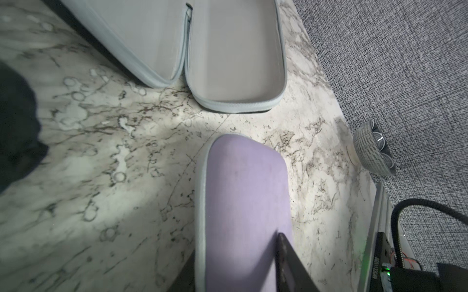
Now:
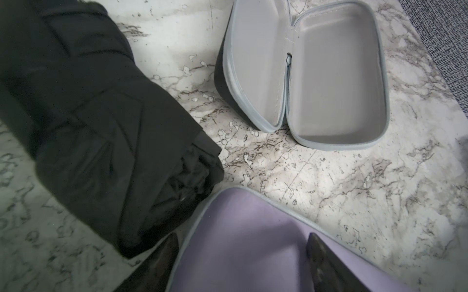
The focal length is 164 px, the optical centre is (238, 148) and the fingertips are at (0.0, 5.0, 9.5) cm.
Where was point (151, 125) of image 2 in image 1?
out of view
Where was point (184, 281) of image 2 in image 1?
out of view
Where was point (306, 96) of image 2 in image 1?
[211, 58]
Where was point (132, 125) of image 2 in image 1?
out of view
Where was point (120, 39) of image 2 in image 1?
out of view
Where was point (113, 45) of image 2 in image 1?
out of view
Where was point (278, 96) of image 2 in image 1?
[174, 49]
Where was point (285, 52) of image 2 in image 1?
[184, 2]
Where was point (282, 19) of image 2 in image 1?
out of view
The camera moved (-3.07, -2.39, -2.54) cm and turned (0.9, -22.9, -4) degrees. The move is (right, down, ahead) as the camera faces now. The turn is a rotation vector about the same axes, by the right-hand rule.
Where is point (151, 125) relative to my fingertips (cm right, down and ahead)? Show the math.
Match in image 1: out of view, so can't triangulate
Depth by eye ≈ 8.2 cm
Right of the camera = (x − centre x) × depth / focal length = (151 − 238) × 8.2 / 164 = -4.3 cm
Down from the camera = (y − centre y) × depth / focal length = (125 − 148) × 8.2 / 164 = -1.1 cm
Offset = (right, down, depth) − fingertips = (-4.3, -1.1, 8.2) − (0.0, 5.0, 9.5) = (-4.3, -6.1, -1.3) cm
Is that point where the fingertips would close? no
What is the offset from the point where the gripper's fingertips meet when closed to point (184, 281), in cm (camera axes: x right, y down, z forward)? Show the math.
Match in image 1: out of view, so can't triangulate
Depth by eye ≈ 8.3 cm
Right of the camera ≈ -2.8 cm
Down from the camera ≈ 6.3 cm
Offset = (right, down, depth) − fingertips = (-2.8, 6.3, 8.3) − (0.0, 5.0, 9.5) = (-2.8, 1.3, -1.2) cm
Is that point where the fingertips would close? maybe
